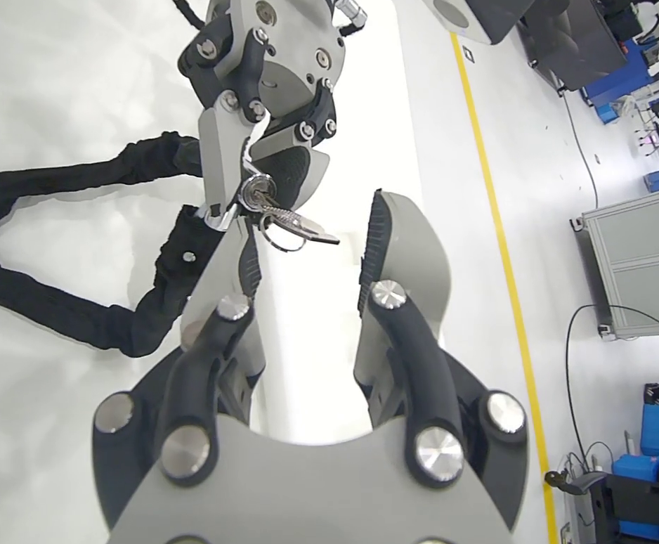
[INFO] z offset the surface at (338, 396) from the barrel @ (256, 191): 0.5 feet
[INFO] closer to viewer the surface at (389, 7) vs the surface at (648, 1): the surface at (389, 7)
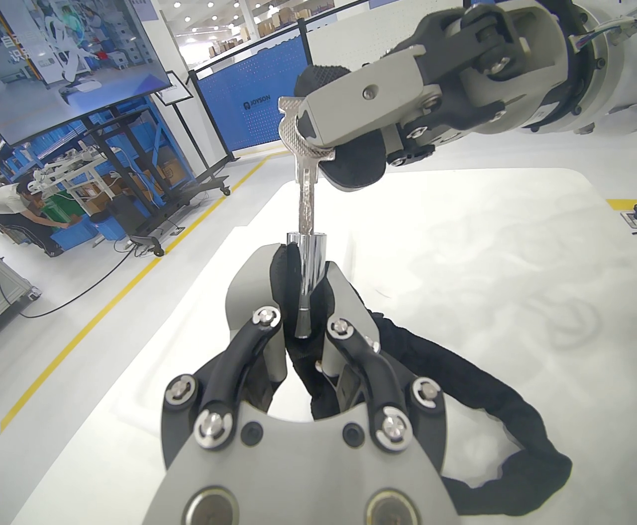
[INFO] z offset the surface at (65, 368) from the chrome lock @ (312, 261): 3.7 feet
[INFO] closer to viewer the surface at (415, 223) vs the surface at (136, 46): the surface at (415, 223)
